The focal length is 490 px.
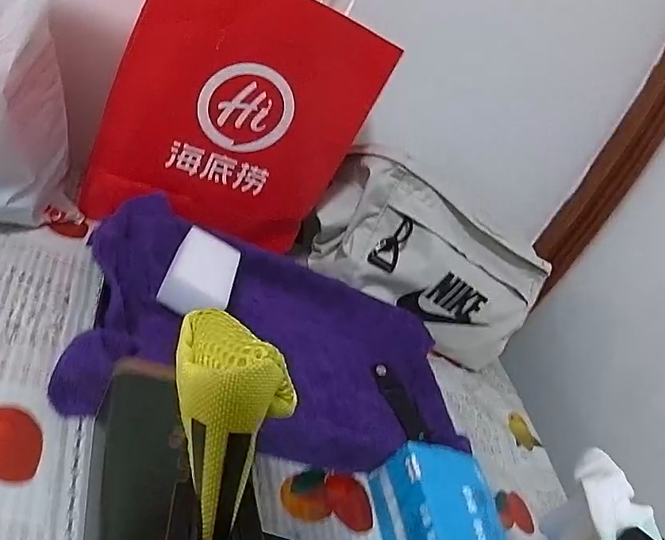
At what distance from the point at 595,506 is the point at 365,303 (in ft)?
1.113

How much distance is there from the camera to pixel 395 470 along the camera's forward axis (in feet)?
1.124

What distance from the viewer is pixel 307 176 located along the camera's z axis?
1.576ft

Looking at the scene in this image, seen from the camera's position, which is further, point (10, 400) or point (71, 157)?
point (71, 157)

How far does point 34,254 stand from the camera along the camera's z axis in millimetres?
347

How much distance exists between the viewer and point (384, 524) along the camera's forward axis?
33.2 centimetres

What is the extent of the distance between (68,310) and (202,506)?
0.292 metres

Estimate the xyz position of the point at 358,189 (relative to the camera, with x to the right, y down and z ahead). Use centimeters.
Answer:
(3.1, -8.9, 53.8)

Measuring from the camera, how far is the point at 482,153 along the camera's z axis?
68.7 cm

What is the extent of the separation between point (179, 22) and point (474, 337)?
1.595 ft

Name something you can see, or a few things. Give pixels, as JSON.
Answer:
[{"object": "yellow mesh pouch", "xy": [231, 378]}]

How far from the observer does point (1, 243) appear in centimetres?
33.6

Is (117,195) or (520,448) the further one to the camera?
(520,448)

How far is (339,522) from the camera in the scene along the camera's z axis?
0.318 m

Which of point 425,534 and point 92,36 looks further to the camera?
point 92,36

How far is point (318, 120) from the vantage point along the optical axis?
1.461ft

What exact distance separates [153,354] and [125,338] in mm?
42

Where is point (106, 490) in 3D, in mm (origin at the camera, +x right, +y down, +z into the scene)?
(-97, 96, 181)
